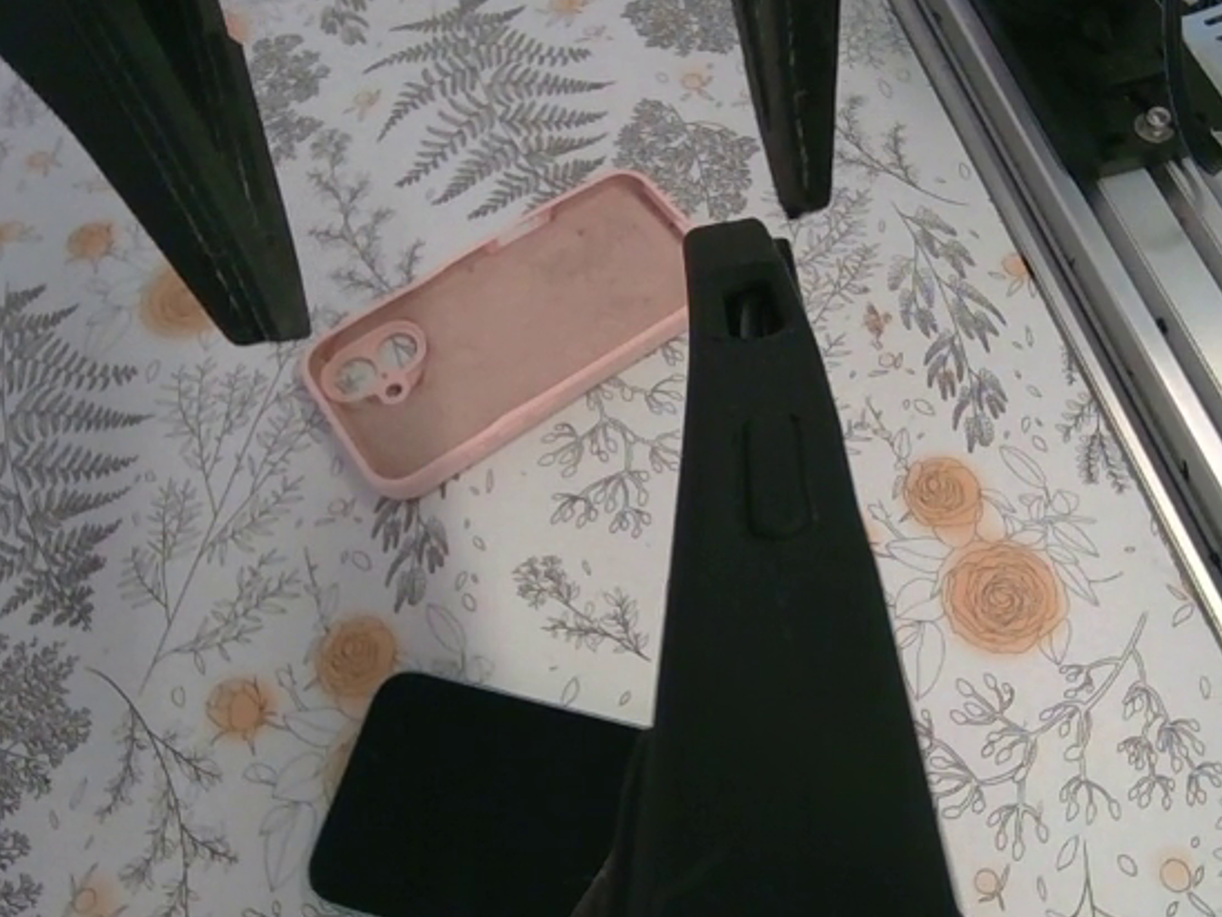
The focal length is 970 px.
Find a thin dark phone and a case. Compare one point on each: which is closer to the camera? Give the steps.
Thin dark phone: at (462, 844), depth ≈ 28.0 cm
Case: at (482, 346), depth ≈ 36.1 cm
Depths: 28.0 < 36.1
Answer: thin dark phone
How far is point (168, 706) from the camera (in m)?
0.310
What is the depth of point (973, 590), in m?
0.318
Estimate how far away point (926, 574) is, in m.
0.321
